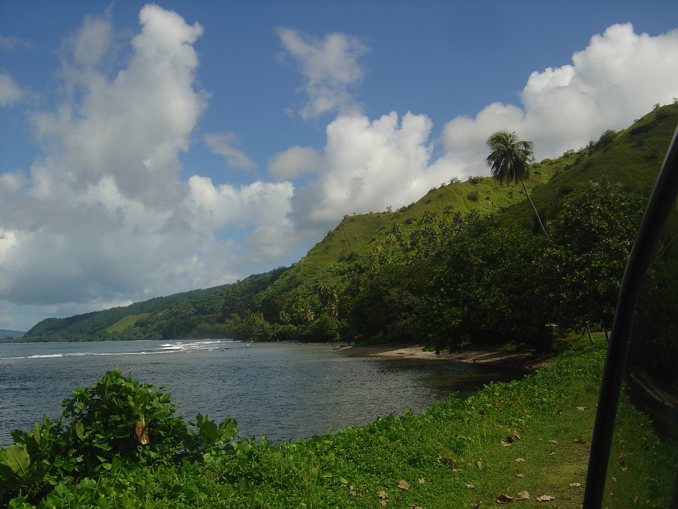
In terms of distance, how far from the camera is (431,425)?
32.8 feet

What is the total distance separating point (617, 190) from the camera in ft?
140

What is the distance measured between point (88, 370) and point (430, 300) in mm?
38053

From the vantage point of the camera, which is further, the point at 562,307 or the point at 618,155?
the point at 618,155

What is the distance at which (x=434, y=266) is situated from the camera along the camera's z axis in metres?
55.6

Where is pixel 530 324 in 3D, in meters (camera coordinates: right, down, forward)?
(12.22, 4.48, 29.69)

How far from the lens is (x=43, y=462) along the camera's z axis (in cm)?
685

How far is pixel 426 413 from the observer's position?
441 inches

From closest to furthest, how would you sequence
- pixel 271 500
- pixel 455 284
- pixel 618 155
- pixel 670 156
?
pixel 670 156 → pixel 271 500 → pixel 455 284 → pixel 618 155

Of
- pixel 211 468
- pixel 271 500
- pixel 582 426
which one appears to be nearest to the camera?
pixel 271 500

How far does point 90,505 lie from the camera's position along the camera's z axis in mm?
5762

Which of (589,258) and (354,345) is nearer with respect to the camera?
(589,258)

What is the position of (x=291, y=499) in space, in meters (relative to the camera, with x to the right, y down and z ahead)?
(-0.63, 3.21, 6.12)

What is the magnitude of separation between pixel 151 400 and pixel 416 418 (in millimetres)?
5827

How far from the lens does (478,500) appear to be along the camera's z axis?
20.0 ft

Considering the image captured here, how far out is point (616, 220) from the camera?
23.1m

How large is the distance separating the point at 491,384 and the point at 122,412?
429 inches

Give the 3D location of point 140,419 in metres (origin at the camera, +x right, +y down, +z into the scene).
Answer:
(-3.22, 2.67, 7.57)

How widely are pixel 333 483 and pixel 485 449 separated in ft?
9.96

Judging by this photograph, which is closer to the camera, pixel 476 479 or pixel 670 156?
pixel 670 156

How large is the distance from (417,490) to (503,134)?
39639mm

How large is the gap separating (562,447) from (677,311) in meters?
7.89

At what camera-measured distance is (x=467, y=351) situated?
148ft
